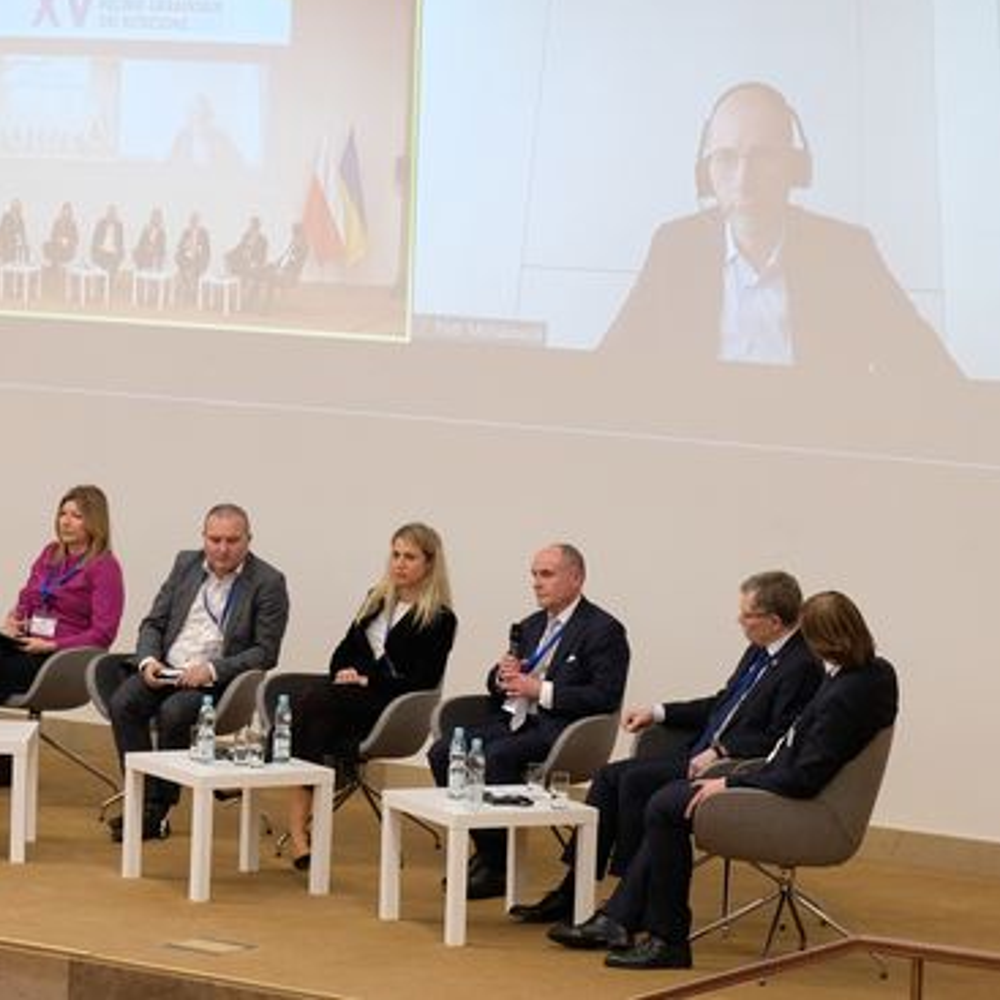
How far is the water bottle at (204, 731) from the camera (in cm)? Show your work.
Edges: (205, 695), (204, 761)
Actual size: about 23.7 cm
Size in the image = sqrt((205 - 204)^2 + (761 - 695)^2) = 66 px
Focal length: about 4540 px
Distance from the camera = focal length * actual size / size in the image = 4540 * 23.7 / 66 = 1630.3 cm
